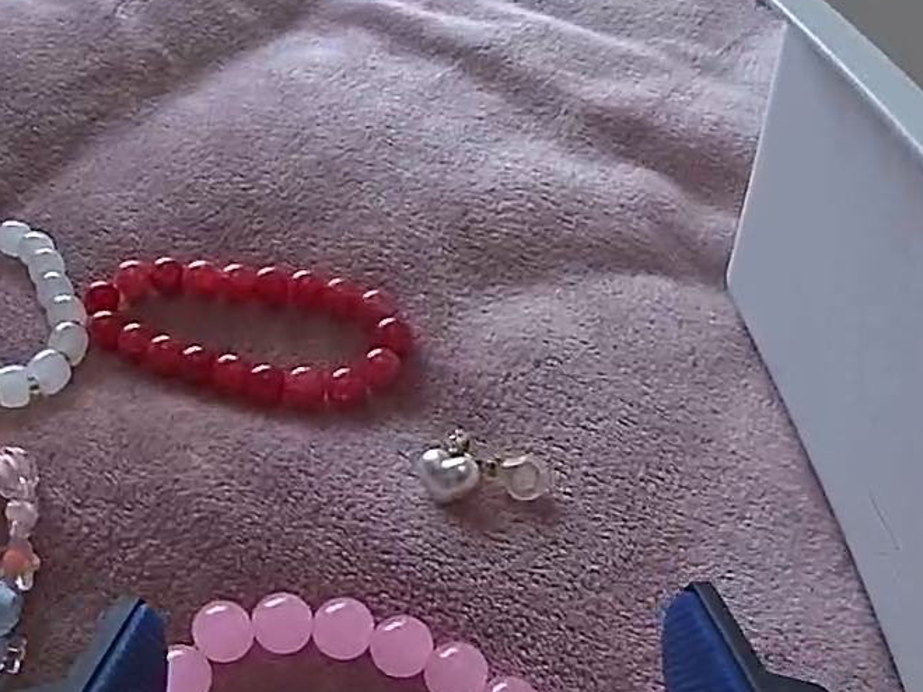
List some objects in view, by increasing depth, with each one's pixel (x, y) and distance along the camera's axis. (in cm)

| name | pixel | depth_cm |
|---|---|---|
| silver earring | [450, 469] | 18.1 |
| red bead bracelet | [114, 324] | 20.7 |

